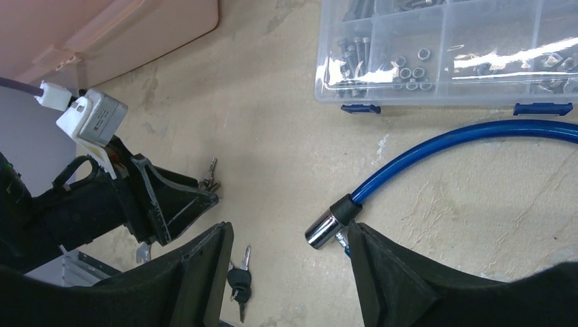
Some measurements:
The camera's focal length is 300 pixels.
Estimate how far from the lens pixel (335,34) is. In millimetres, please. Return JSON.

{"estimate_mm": 251}

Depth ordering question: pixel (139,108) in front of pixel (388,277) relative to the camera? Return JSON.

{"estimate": false}

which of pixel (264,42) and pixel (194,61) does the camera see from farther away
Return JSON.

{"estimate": "pixel (194,61)"}

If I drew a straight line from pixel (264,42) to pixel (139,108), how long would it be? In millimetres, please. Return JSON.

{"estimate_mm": 276}

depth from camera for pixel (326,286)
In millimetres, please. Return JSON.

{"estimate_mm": 302}

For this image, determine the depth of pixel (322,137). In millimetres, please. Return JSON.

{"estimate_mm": 302}

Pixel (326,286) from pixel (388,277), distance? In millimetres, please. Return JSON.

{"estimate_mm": 238}

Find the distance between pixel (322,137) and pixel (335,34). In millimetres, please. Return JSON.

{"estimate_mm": 98}

